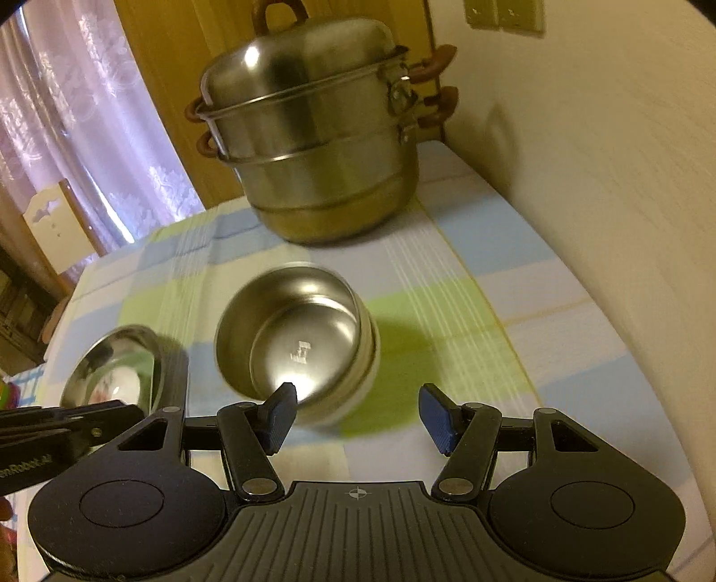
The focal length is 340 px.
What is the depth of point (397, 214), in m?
0.46
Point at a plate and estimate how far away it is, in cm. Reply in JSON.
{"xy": [148, 345], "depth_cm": 37.2}
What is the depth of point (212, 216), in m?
0.59
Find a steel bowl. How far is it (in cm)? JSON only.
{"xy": [291, 336], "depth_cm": 28.1}
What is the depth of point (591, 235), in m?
0.29
